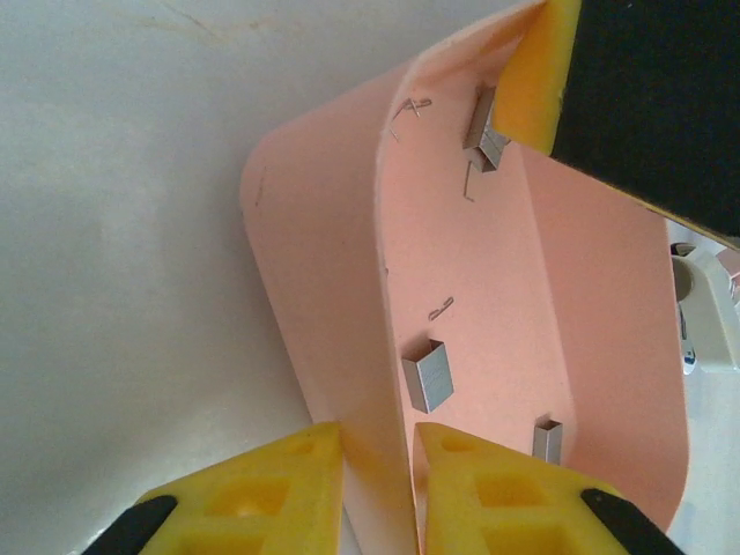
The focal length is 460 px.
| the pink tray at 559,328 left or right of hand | right |
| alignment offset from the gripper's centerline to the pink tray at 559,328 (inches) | 3.0 right, 1.1 down |
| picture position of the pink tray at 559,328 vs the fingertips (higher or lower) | higher |
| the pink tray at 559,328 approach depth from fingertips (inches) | 3.5 |
